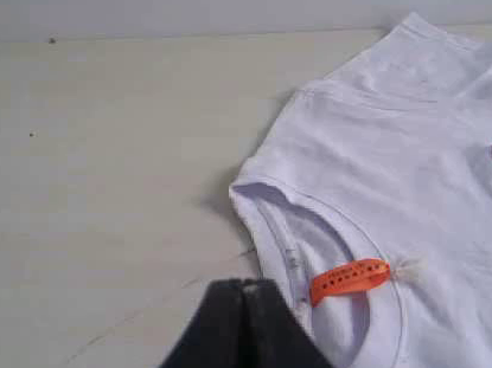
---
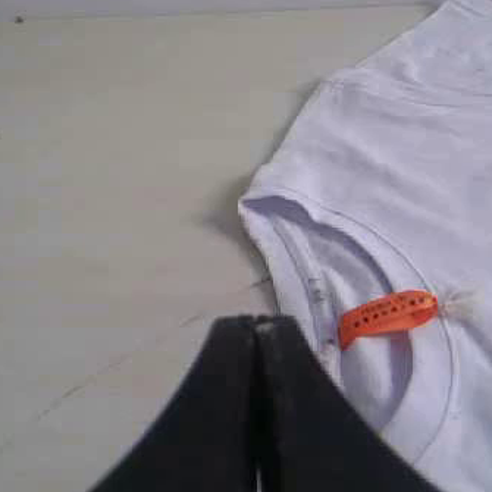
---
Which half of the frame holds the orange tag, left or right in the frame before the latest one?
Right.
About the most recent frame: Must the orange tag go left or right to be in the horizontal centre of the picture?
Left.
